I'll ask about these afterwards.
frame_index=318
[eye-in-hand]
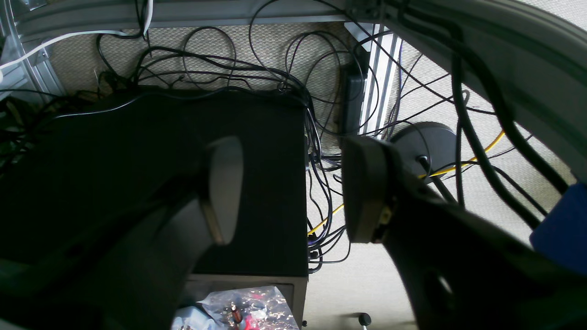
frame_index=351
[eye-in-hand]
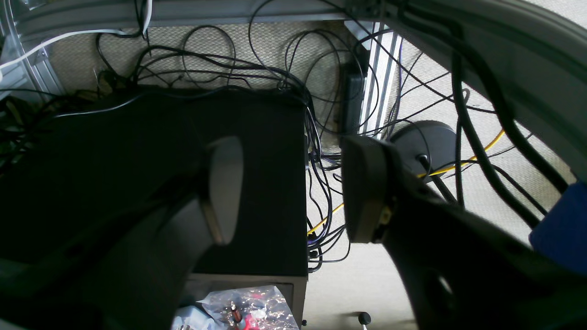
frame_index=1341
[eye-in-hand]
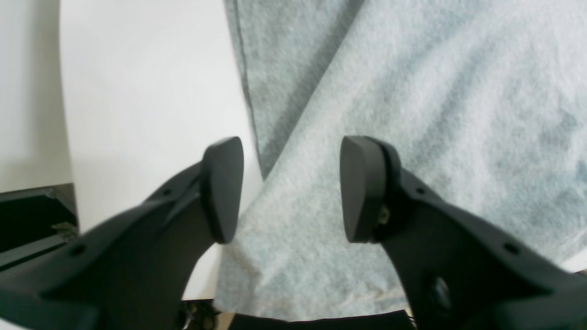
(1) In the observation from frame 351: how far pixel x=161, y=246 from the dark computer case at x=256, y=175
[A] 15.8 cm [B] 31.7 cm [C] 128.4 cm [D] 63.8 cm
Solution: B
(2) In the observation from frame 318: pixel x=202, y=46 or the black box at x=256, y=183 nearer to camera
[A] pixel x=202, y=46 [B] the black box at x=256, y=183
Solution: B
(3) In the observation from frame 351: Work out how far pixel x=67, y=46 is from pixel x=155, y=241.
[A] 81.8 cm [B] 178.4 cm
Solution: A
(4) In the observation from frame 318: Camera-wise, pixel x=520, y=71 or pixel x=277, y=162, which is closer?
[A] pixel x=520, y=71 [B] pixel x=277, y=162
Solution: A
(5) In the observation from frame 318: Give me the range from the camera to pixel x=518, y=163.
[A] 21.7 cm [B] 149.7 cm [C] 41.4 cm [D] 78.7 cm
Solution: D
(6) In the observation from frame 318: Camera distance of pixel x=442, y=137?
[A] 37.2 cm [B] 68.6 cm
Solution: B
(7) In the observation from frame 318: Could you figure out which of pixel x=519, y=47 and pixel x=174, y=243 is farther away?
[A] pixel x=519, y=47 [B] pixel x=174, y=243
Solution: A
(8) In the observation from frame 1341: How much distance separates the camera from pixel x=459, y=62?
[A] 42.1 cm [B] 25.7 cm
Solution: B
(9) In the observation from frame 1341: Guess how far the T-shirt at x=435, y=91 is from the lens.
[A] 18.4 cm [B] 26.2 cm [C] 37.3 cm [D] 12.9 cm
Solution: B
